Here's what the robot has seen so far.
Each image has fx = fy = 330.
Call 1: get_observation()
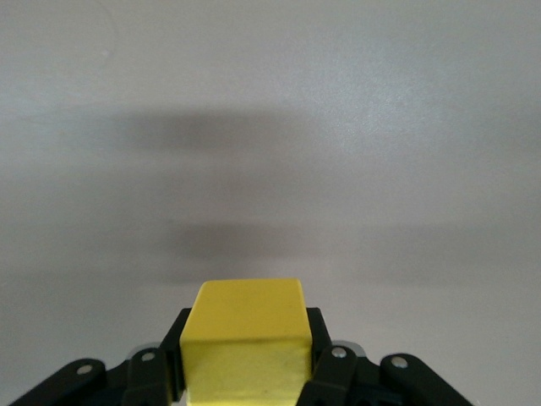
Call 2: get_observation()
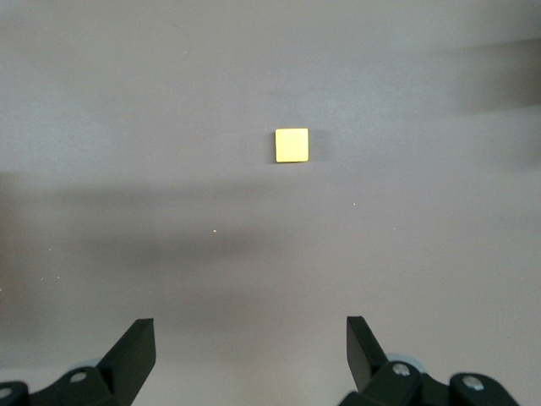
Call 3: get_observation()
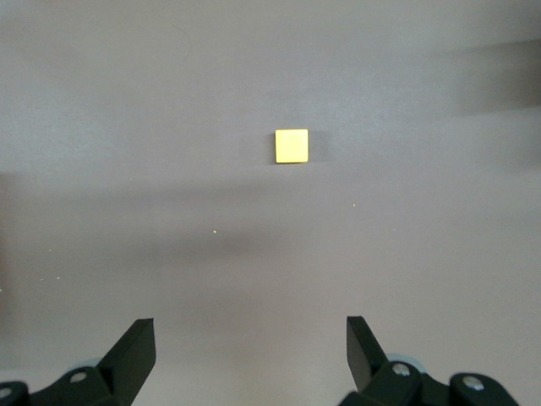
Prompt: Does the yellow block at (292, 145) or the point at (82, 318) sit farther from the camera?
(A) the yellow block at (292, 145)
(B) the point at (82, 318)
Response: (B)

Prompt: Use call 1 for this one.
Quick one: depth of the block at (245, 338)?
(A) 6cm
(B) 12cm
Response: (B)

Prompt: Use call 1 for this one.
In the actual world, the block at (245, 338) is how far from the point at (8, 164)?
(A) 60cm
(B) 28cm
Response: (B)

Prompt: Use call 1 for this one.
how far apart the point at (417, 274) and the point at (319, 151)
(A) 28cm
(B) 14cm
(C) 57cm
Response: (B)

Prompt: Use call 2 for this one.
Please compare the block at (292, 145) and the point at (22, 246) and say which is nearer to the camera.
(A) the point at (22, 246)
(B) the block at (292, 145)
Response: (B)

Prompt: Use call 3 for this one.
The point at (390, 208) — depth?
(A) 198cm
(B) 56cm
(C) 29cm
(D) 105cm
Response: (B)

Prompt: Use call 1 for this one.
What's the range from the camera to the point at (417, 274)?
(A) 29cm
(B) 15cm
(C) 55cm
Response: (A)

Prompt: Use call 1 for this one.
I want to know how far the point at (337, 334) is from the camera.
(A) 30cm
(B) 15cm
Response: (A)

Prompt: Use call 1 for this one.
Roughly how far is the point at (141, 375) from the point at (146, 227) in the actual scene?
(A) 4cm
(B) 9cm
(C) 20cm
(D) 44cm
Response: (C)

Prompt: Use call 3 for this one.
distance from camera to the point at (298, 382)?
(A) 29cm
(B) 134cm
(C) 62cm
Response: (C)

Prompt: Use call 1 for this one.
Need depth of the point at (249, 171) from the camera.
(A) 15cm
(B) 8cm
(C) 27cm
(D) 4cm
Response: (C)

